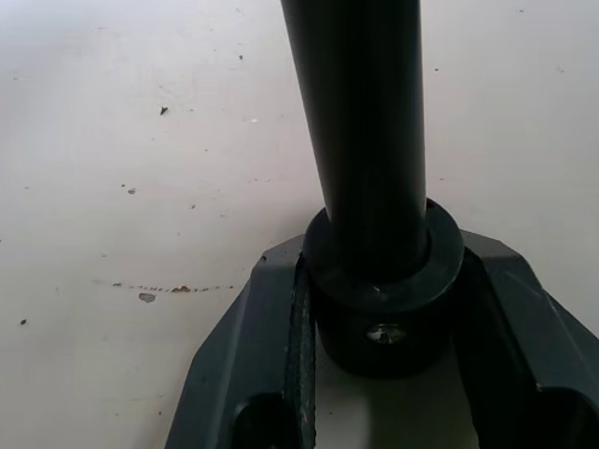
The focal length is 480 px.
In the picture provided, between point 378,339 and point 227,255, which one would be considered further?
point 227,255

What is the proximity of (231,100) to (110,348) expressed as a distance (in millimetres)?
90

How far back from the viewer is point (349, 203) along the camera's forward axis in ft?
0.223

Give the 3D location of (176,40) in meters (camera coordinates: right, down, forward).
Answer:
(-0.050, -0.076, 0.192)

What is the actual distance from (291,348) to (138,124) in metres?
0.121

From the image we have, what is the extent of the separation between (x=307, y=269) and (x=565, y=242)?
0.070 metres

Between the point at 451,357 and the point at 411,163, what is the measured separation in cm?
4.7

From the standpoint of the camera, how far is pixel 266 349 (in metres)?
0.063

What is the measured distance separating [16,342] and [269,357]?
8.1 cm

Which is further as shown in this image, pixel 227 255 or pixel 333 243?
pixel 227 255

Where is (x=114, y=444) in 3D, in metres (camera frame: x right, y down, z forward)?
(-0.035, 0.042, 0.094)

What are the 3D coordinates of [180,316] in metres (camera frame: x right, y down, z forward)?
(-0.027, 0.021, 0.110)

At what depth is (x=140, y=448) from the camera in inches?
3.64

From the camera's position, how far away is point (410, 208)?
0.069 metres

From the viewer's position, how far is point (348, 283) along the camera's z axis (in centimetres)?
7.6

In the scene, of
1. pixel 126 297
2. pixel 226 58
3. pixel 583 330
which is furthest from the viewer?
pixel 226 58

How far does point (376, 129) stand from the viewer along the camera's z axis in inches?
2.33

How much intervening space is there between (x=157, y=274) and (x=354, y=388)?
0.185ft

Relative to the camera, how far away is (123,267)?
4.84 inches

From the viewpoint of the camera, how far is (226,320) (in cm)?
6.9

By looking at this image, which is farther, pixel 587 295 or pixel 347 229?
pixel 587 295

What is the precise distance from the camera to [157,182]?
142 mm

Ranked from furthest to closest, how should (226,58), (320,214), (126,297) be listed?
(226,58) > (126,297) > (320,214)
